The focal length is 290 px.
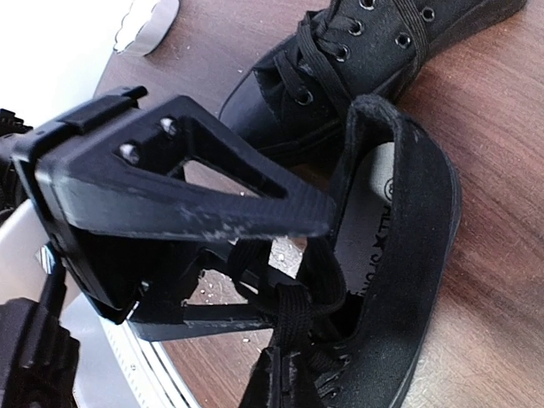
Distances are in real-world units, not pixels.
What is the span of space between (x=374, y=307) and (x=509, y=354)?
0.310ft

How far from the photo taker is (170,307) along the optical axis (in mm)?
112

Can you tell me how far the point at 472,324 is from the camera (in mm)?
122

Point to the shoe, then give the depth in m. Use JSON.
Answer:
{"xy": [410, 231], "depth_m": 0.102}

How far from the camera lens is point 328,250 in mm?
112

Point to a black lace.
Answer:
(293, 312)

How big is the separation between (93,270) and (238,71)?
223 mm

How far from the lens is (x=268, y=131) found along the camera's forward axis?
0.164 m

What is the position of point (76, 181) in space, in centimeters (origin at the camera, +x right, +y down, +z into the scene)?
(-5.2, -0.6, 6.6)

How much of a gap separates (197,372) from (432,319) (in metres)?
0.220

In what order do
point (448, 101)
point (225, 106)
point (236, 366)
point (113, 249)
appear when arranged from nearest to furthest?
point (113, 249) → point (448, 101) → point (225, 106) → point (236, 366)

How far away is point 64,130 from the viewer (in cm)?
7.9

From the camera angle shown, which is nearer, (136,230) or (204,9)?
(136,230)

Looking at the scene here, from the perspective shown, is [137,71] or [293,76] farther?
[137,71]

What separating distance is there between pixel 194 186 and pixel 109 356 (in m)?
0.447

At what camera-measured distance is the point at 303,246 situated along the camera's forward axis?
19.2 centimetres

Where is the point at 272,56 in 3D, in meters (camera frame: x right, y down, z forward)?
(0.000, -0.096, 0.174)

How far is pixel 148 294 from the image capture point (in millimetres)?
117

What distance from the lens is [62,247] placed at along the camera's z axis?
93 mm
